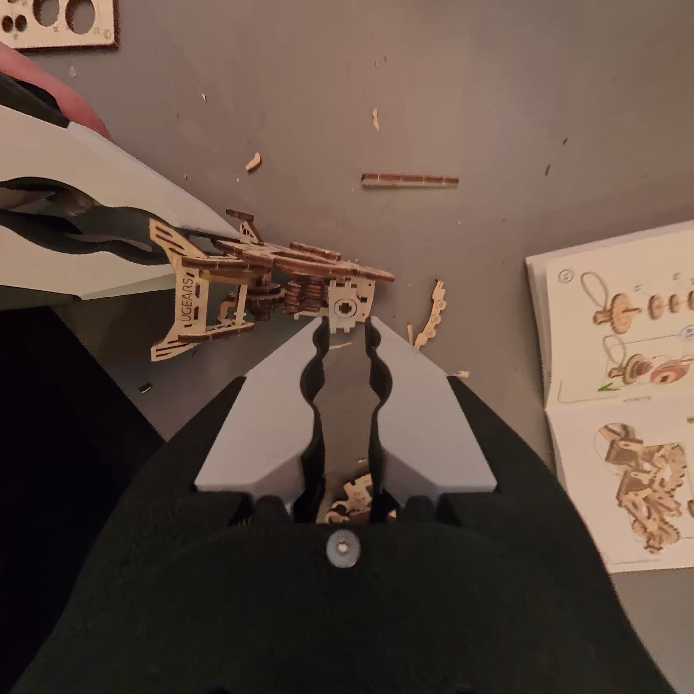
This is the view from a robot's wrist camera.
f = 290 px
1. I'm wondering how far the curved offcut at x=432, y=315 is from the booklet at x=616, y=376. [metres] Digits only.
0.099
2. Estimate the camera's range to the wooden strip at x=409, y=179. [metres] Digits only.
0.160
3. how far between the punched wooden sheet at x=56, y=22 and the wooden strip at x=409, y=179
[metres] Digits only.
0.239
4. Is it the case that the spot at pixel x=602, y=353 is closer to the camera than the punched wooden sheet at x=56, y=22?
Yep.
